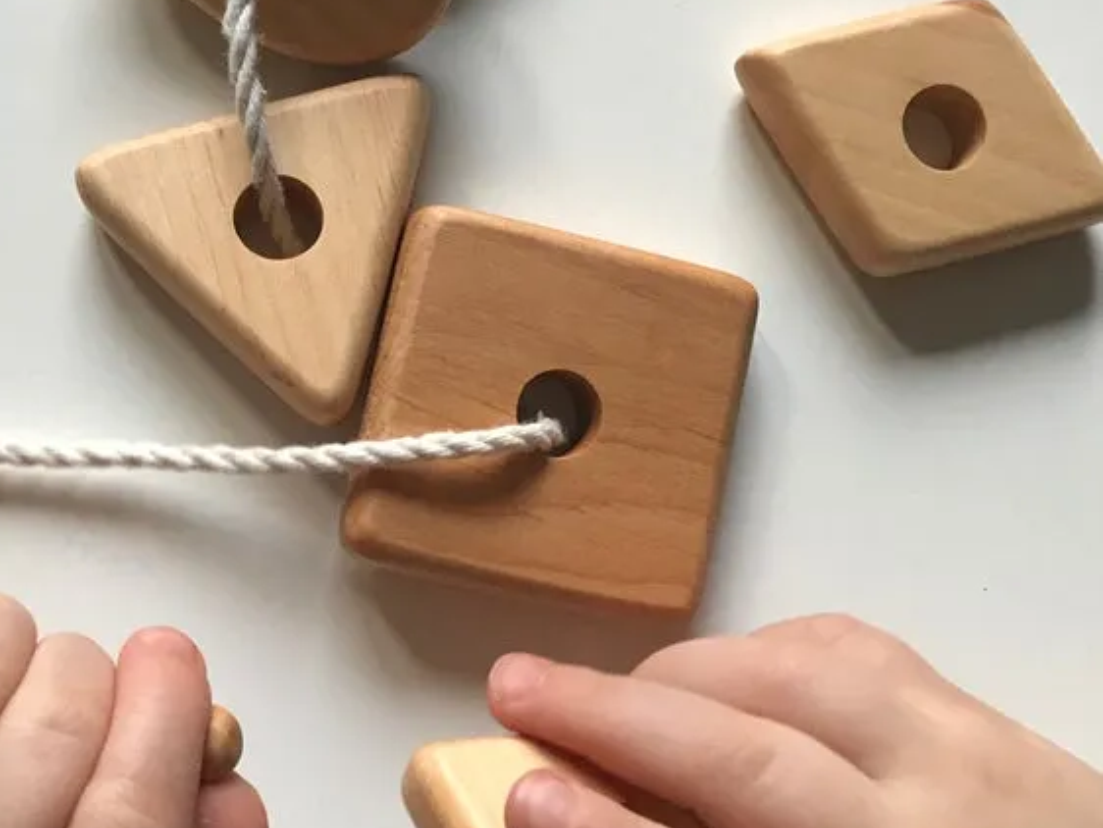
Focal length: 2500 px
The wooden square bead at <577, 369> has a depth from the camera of 360 millimetres.
